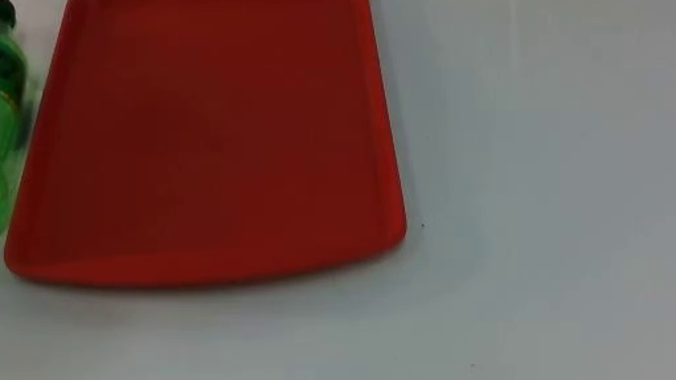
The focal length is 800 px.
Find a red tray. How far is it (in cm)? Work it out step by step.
Location: (213, 146)
Edge pixels: (35, 135), (383, 92)
Apparent size = √((383 − 35)² + (135 − 92)²) = 351 px
Actual size ≈ 25.5 cm
Depth = focal length × actual size / apparent size = 800 × 25.5 / 351 = 58.1 cm
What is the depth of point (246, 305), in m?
0.491
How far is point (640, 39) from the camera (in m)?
0.652
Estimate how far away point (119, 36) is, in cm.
67.6
